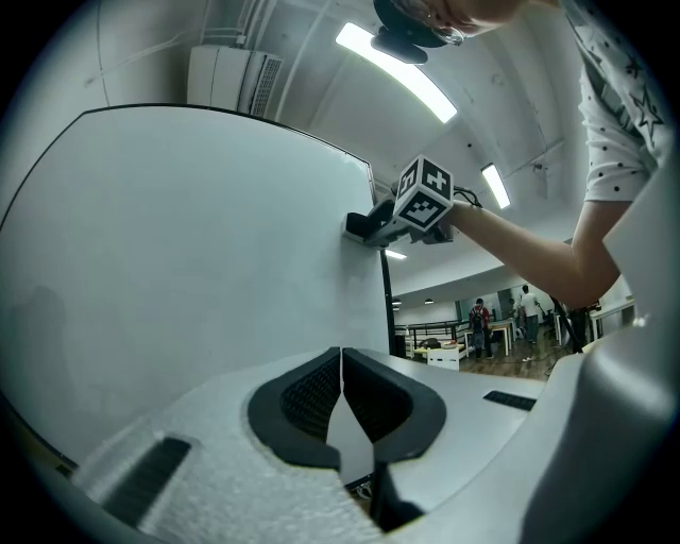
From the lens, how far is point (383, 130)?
1728 millimetres

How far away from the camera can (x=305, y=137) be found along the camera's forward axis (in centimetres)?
41.4

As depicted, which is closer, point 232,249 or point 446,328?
point 232,249

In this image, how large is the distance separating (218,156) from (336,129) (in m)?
2.230

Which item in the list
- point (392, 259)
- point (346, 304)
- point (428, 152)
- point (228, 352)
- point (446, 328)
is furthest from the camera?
point (392, 259)

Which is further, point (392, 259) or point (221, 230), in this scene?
point (392, 259)

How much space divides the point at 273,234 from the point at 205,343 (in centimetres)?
21.1

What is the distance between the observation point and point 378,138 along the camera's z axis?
1862 mm

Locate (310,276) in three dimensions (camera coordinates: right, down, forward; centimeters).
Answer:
(-5.4, 1.1, 29.1)

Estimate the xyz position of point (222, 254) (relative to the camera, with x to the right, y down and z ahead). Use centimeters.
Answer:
(-18.9, -2.6, 22.4)

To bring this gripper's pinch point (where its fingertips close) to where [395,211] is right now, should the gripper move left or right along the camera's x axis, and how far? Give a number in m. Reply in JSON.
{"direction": "right", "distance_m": 0.077}

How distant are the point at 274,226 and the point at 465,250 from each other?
16.508 feet

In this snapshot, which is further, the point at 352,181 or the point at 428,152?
the point at 428,152

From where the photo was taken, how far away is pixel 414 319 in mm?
4856

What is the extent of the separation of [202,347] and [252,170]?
0.351 metres

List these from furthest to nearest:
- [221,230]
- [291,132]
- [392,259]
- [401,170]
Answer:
[392,259] → [401,170] → [291,132] → [221,230]

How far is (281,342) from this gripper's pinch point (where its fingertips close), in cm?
16.8

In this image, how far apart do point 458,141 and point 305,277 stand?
300.4 cm

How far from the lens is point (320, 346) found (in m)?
0.258

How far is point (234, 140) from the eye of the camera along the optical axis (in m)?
0.289

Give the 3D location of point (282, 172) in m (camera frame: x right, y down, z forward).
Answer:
(-0.136, -0.230, 0.330)

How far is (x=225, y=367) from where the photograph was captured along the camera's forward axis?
0.589 feet

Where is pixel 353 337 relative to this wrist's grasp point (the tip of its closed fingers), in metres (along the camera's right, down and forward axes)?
(0.017, 0.075, 0.184)

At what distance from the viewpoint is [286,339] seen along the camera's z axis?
236 millimetres

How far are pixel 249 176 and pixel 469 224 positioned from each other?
1.465 feet

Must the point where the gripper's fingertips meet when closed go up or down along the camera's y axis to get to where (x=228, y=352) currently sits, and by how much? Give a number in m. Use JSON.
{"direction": "down", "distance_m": 0.064}

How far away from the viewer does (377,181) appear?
2.563 metres
